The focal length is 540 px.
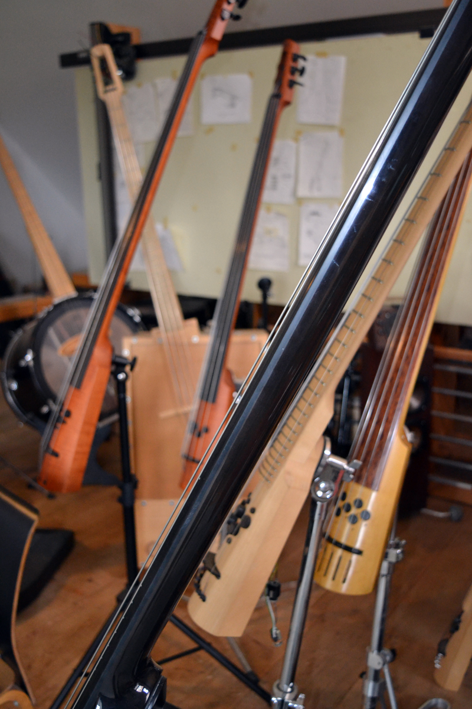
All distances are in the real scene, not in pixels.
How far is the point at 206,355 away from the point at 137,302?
1424mm

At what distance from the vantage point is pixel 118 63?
247cm

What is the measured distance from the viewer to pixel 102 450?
9.15 feet

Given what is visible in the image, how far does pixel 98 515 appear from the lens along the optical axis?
216 centimetres

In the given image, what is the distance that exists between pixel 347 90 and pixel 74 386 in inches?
61.7

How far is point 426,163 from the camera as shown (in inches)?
78.8

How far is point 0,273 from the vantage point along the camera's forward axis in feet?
13.0

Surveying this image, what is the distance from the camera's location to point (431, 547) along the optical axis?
193cm

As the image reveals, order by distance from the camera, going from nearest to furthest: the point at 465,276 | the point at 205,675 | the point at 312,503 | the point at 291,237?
the point at 312,503
the point at 205,675
the point at 465,276
the point at 291,237

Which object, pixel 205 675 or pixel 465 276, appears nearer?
pixel 205 675

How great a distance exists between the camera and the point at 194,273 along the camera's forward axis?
2.70 meters

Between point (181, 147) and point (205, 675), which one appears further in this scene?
point (181, 147)

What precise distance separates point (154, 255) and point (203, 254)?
934mm

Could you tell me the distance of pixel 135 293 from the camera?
10.9 feet

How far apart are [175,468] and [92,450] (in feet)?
1.56

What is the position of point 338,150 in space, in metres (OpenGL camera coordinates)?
(0.42, 0.83, -2.20)

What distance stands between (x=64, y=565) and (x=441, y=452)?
5.17 feet

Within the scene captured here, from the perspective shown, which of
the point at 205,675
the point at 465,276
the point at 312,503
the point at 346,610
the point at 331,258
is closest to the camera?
the point at 331,258

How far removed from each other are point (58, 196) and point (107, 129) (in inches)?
41.8

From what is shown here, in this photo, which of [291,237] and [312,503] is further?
[291,237]

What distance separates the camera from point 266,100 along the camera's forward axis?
230 centimetres

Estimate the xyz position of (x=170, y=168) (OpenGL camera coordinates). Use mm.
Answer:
(-320, 913, -2637)

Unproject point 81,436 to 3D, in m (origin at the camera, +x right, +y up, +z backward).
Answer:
(-0.44, -0.23, -1.54)
